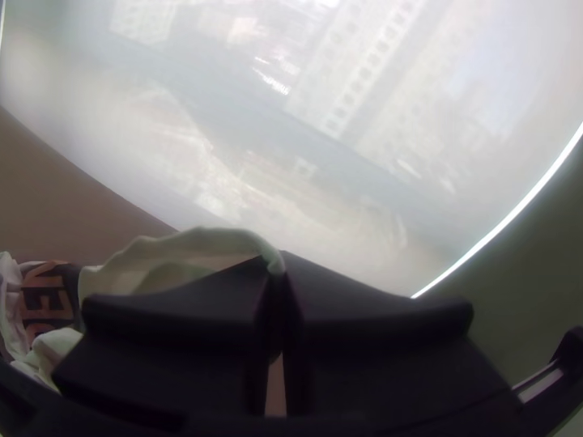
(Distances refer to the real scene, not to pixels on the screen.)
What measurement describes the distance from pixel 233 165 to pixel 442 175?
19.36 inches

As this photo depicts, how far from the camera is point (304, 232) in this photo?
0.746 m

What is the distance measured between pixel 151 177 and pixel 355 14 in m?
0.679

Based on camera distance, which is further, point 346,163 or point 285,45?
point 346,163

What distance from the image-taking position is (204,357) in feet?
0.130

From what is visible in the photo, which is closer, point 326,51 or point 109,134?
point 326,51

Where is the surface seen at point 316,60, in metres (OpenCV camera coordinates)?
(0.049, -0.295, 0.461)

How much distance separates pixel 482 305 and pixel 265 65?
0.767 metres

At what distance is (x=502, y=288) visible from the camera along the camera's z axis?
0.530 m

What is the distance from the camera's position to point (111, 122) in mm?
641

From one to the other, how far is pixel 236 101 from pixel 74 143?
0.655 meters

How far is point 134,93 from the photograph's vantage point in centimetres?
57.2

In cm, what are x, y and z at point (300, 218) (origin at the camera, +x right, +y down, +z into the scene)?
(2.4, 0.1, 71.8)

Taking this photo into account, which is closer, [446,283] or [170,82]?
[170,82]

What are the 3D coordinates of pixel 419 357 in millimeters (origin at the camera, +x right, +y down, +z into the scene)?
(22, 24, 40)

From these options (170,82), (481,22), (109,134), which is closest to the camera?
(481,22)

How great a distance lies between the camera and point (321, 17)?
0.405 m

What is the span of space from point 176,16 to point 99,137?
47.0 cm

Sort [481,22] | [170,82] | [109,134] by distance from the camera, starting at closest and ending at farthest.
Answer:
[481,22] → [170,82] → [109,134]

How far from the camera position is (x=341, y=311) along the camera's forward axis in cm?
4.5

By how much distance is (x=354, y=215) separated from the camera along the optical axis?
2.225 feet

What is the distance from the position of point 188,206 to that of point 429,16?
0.766m

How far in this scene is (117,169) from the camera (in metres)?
0.742
